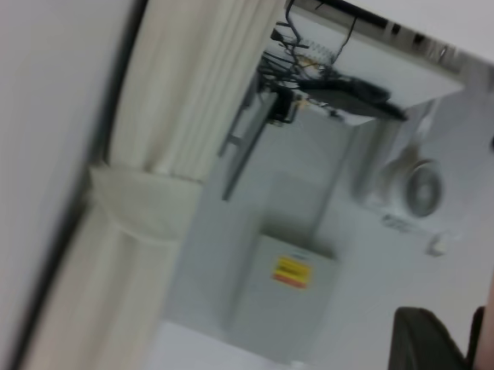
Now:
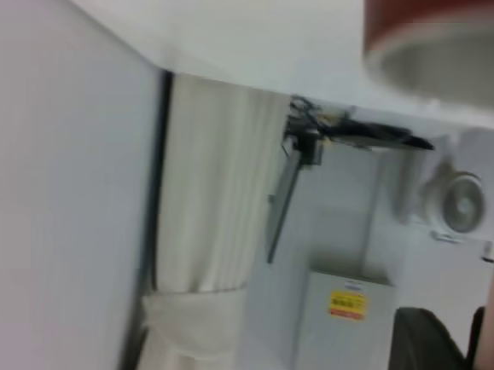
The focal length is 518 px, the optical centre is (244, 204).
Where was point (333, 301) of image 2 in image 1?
[278, 267]
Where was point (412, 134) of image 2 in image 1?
[390, 99]
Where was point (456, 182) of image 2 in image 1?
[422, 167]
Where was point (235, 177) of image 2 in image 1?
[212, 54]
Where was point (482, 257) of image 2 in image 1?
[428, 250]
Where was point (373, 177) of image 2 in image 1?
[340, 152]
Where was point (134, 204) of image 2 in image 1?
[100, 53]
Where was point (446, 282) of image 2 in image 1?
[389, 266]
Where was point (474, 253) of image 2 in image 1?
[421, 244]
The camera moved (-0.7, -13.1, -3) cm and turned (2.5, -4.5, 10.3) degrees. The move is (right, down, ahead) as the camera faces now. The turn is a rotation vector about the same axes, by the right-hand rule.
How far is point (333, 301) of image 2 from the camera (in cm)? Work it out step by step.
In image 1: (278, 267)
Lens distortion: small
Without the rotation = (278, 267) rotated by (-2.5, 4.5, -10.3) degrees = (332, 280)
Shift in y = 280 - 301 = -21 px
Pixels from centre = 280 - 204 = 76 px
Depth = (focal length * move down - pixels from centre * move ahead) / shift = (518 * (-13.1) - 76 * (-3)) / (-21) = (-6785.8 - (-228)) / (-21) = -6557.8 / (-21) = 312.3 cm
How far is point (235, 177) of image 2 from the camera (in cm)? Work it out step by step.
In image 1: (212, 54)
Lens distortion: small
Without the rotation = (212, 54) rotated by (-2.5, 4.5, -10.3) degrees = (229, 83)
Shift in y = 83 - 177 = -94 px
Pixels from centre = 83 - 204 = -121 px
Depth = (focal length * move down - pixels from centre * move ahead) / shift = (518 * (-13.1) - (-121) * (-3)) / (-94) = (-6785.8 - 363) / (-94) = -7148.8 / (-94) = 76.1 cm
